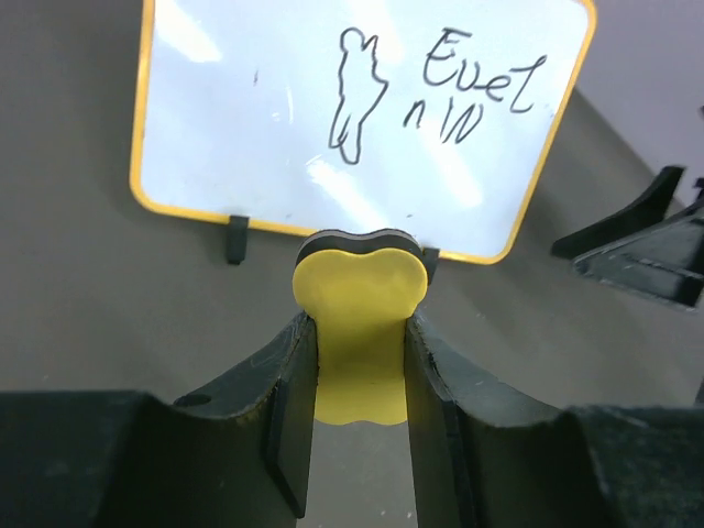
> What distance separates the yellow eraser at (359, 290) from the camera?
12.6 cm
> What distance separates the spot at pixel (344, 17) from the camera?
27.1 cm
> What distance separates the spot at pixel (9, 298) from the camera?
26.0 cm
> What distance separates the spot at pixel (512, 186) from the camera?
34.7 cm
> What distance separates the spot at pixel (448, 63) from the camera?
29.8 cm
